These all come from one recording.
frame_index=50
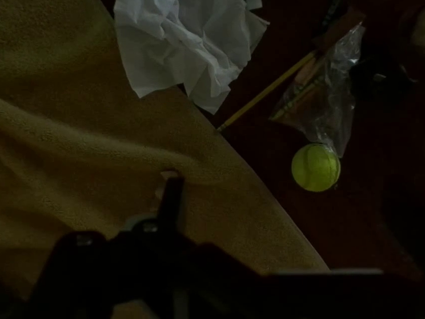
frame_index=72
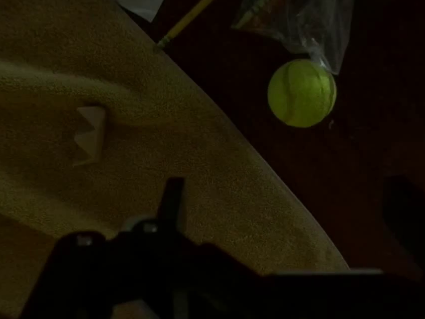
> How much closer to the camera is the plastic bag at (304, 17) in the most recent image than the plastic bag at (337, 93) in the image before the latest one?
12.9 cm
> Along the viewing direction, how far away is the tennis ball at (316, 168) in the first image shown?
about 46.5 cm
